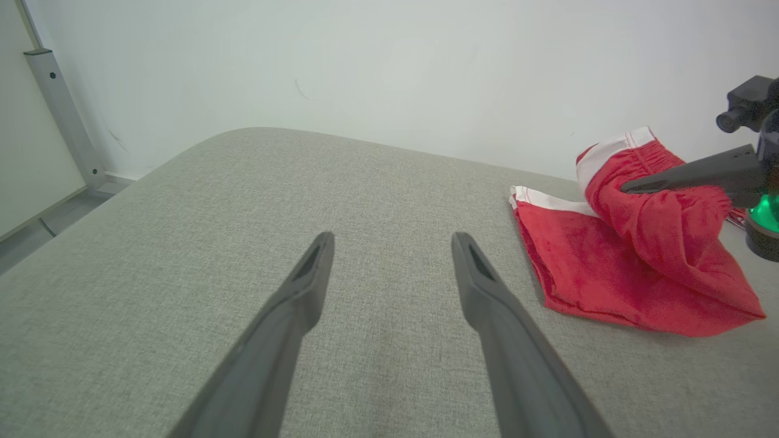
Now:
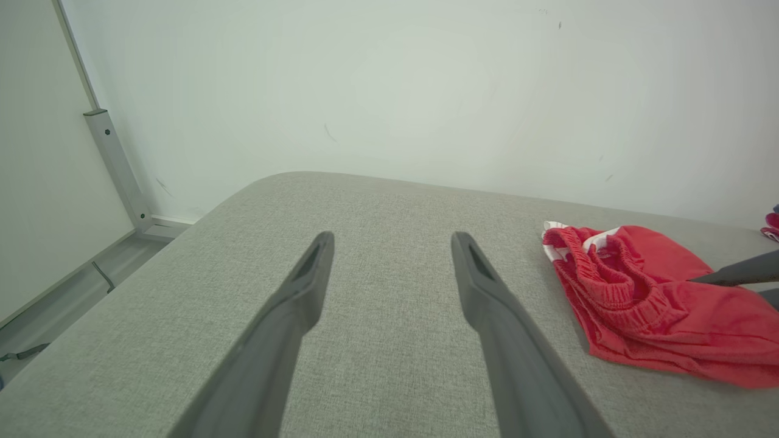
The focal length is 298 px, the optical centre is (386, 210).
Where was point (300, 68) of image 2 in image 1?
[269, 14]
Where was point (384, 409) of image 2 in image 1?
[341, 354]
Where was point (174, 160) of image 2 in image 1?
[129, 111]
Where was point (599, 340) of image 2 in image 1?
[553, 293]
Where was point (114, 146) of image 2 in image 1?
[61, 92]
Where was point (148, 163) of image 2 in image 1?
[99, 113]
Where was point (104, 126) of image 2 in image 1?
[49, 68]
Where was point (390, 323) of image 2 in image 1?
[352, 274]
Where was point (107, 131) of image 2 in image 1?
[52, 75]
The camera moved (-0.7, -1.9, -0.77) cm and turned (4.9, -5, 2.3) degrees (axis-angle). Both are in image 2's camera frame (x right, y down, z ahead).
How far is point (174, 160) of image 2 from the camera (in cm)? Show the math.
Match in image 1: (129, 111)
Lens distortion: too large to triangulate
Depth by eye: about 69.9 cm
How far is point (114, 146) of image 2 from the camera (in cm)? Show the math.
Match in image 1: (61, 92)
Lens distortion: too large to triangulate
Depth by eye: about 64.8 cm
